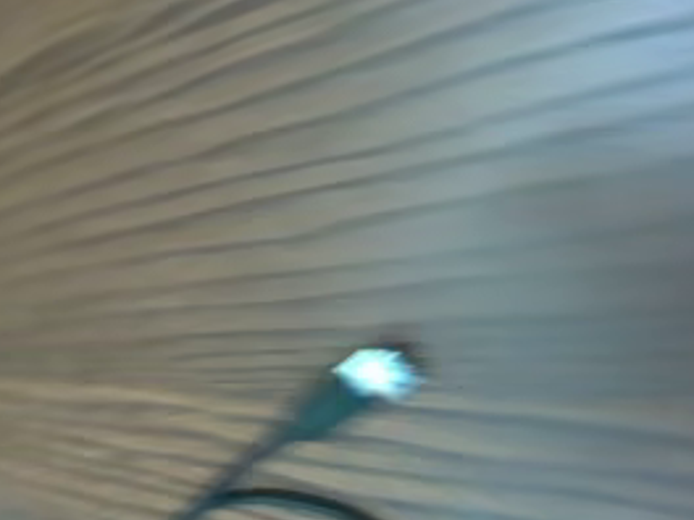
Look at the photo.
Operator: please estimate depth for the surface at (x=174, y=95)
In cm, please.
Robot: About 25.7 cm
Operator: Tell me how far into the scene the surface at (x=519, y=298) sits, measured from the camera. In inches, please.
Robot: About 8.8 in
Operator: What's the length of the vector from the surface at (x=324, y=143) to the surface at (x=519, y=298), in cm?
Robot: About 6.5 cm
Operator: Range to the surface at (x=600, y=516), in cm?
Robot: About 22.4 cm
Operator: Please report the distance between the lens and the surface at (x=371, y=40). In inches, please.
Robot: About 8.9 in
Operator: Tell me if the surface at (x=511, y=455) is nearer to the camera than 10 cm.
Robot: Nope
